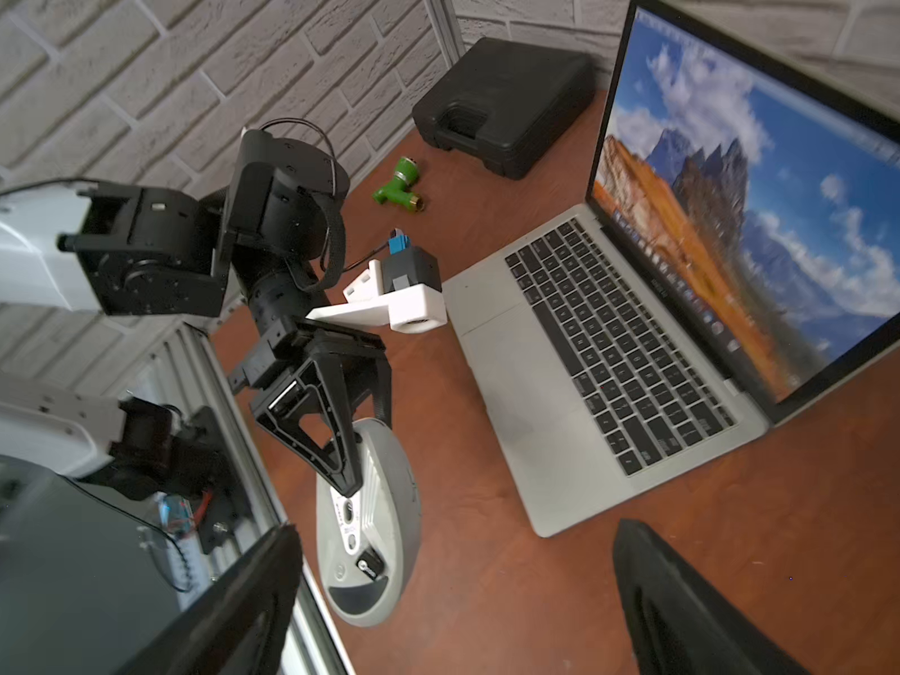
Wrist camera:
For the next grasp on the wireless mouse receiver, shift left or shift right? Left.
What lateral offset separates the grey-white mouse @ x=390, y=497 from the gripper's fingertips? 4.1 cm left.
Tell me whether the hand should shift up or down, as the wrist camera sees it, to point at the wireless mouse receiver. Down.
If I'm looking through this camera, how far away is the wireless mouse receiver? 20.7 cm.
